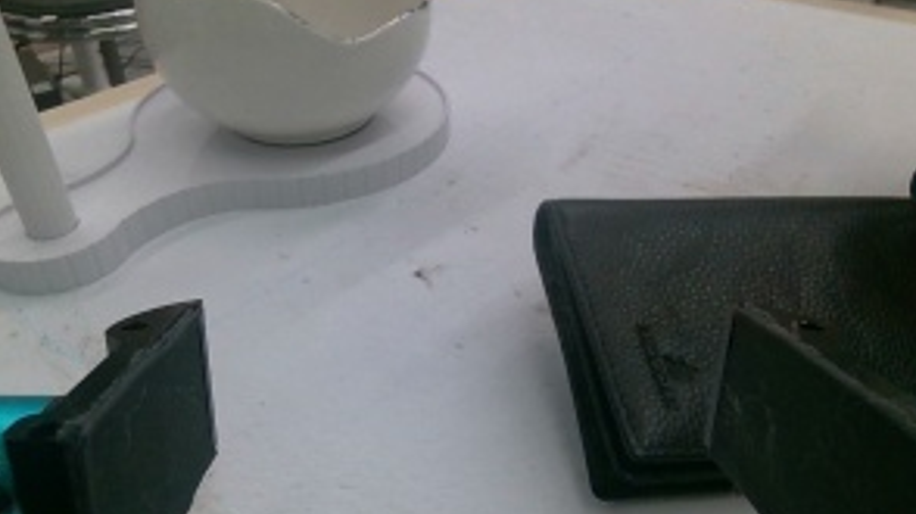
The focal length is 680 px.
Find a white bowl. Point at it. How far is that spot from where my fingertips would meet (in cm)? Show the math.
Where the fingertips would meet: at (459, 378), depth ≈ 11.4 cm
White bowl: at (285, 38), depth ≈ 26.9 cm
Ahead = object depth - fingertip depth = 26.9 - 11.4 = 15.5 cm
Right of the fingertips ≈ -5.6 cm
Down from the fingertips ≈ -12.5 cm
Distance = √(ahead² + right² + down²) = √(15.5² + (-5.6)² + (-12.5)²) = 20.7 cm
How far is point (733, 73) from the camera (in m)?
0.442
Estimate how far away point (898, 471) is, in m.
0.069
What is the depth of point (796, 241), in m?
0.230
